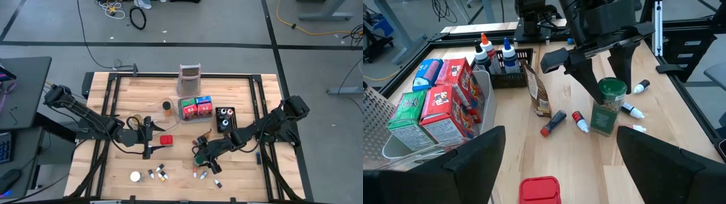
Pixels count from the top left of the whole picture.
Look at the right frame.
(1) Tell me how much farther the gripper must advance to line up with the brown packet at (539, 90). A rough figure will do.
Solution: The brown packet at (539, 90): 24 centimetres.
(2) In this wrist-cam shot, is the brown packet at (539, 90) on the left or the right side of the fingers?
Solution: Left!
